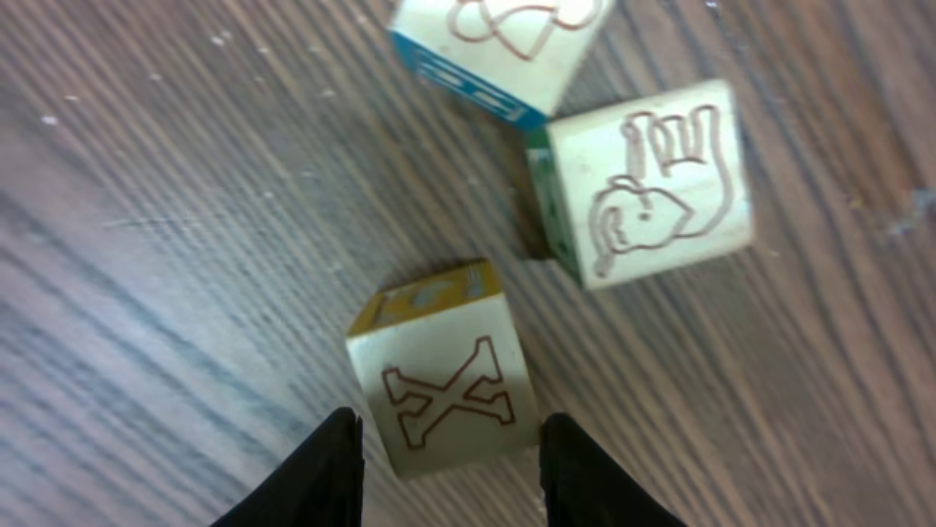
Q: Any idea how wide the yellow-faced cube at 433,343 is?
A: Approximately 3.0 cm.
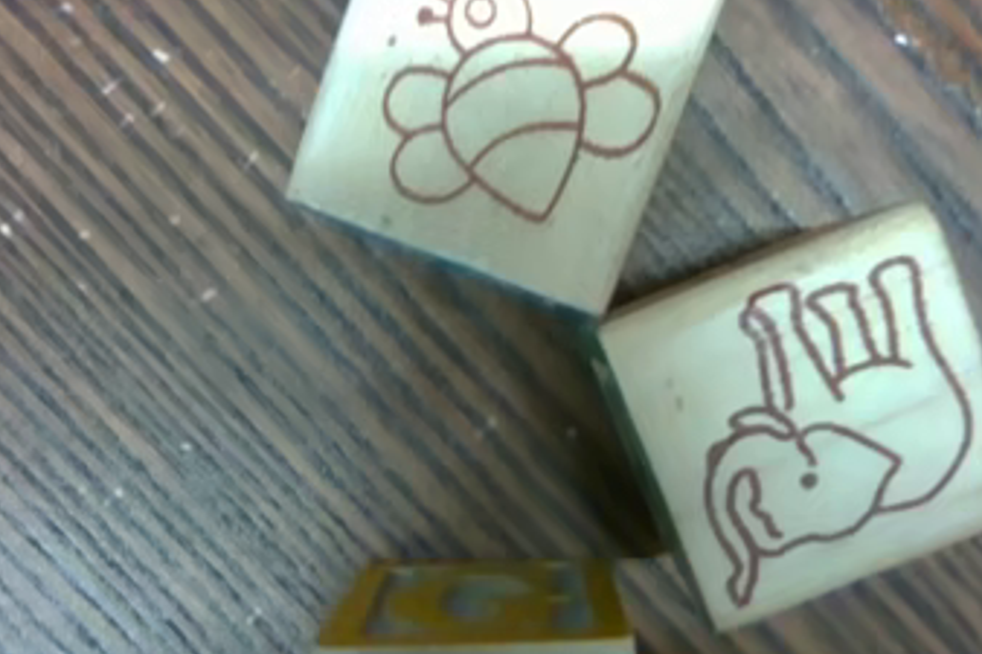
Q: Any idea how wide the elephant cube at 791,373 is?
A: Approximately 3.0 cm.
